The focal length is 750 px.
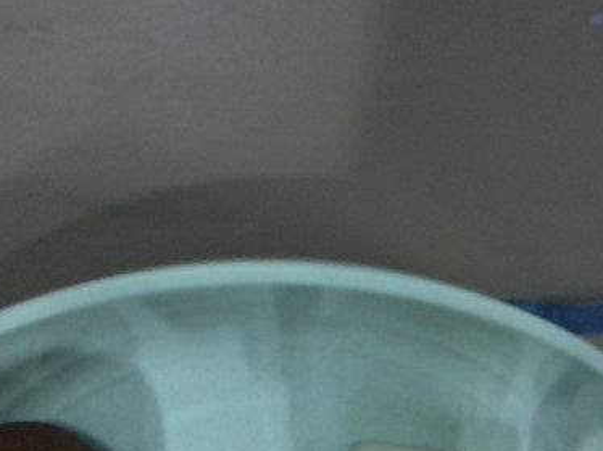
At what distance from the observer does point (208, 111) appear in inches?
5.08

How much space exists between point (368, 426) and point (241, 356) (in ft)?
0.103

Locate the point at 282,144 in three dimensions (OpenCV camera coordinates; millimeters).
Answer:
(-3, -14, 131)

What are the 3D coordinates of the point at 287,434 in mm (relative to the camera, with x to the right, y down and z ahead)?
(-3, 43, 154)

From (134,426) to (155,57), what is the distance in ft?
0.242

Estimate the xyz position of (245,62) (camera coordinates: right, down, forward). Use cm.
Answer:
(-0.9, -2.7, 12.6)

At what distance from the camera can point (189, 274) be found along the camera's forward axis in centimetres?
11.2

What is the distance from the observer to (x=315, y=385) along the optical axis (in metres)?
0.148

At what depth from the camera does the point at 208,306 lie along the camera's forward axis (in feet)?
0.444

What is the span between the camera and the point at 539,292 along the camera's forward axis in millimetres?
144

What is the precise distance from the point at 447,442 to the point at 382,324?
3.5 cm

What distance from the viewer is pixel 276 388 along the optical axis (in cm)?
14.8

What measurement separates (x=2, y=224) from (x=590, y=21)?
10.8cm

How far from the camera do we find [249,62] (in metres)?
0.126

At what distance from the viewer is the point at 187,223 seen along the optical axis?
13.8cm

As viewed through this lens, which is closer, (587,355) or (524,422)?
(587,355)

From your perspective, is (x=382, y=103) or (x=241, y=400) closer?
(x=382, y=103)

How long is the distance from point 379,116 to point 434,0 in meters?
0.021

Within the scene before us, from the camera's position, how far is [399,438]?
0.504 ft

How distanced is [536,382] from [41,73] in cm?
10.5
